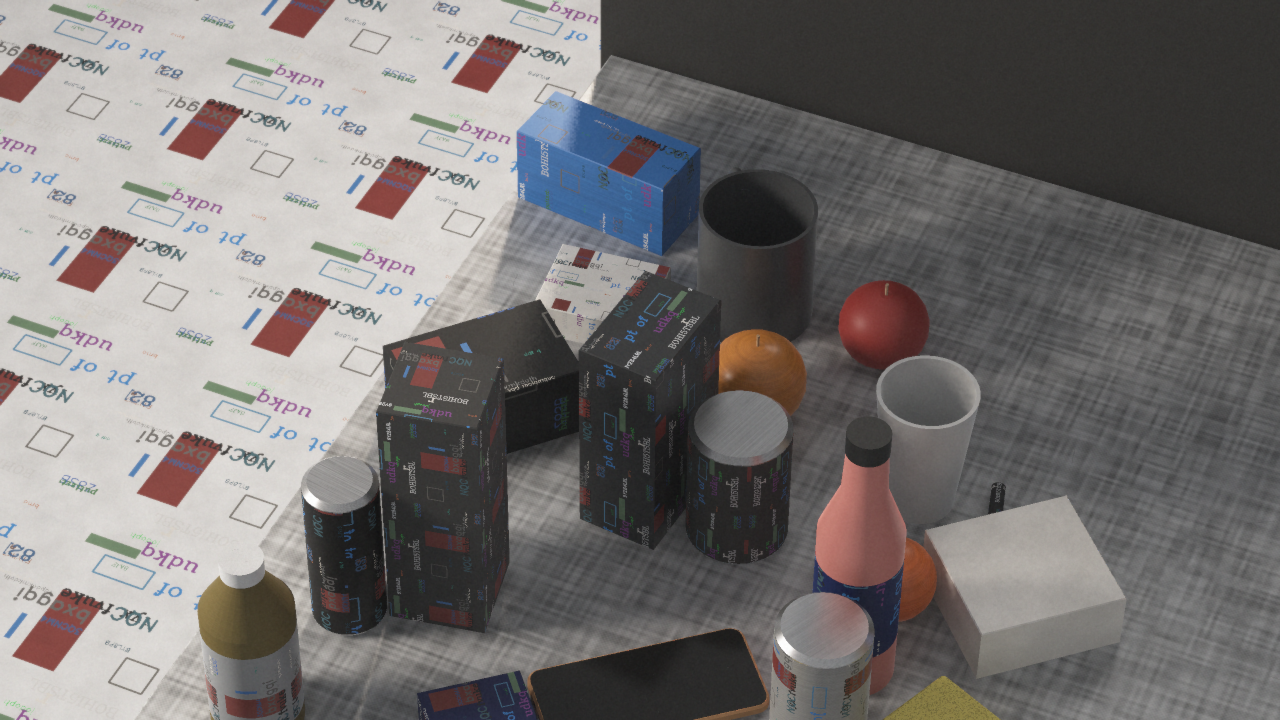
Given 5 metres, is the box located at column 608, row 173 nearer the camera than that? Yes.
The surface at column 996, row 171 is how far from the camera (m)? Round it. The depth is 2.7 metres.
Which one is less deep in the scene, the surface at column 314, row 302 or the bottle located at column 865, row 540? Pretty sure it's the bottle located at column 865, row 540.
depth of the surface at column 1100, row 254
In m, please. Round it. Approximately 2.7 metres.
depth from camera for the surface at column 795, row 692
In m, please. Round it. It's 2.2 metres away.
